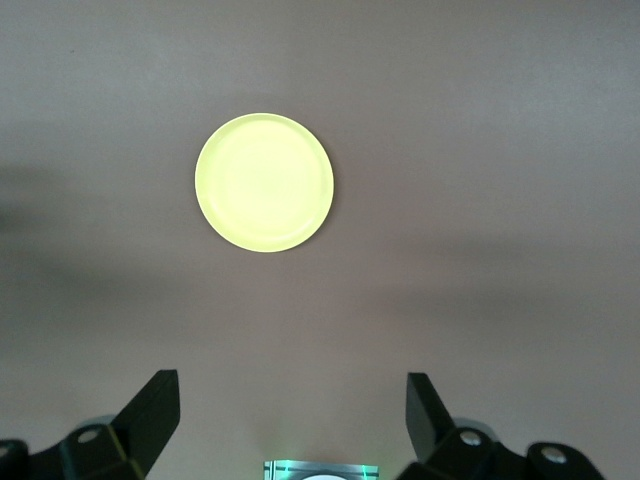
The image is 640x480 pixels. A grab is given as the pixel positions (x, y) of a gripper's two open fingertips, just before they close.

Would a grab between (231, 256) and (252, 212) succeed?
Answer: Yes

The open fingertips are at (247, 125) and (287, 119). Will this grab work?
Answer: No

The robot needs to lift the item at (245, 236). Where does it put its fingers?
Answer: [[268, 220], [274, 260]]

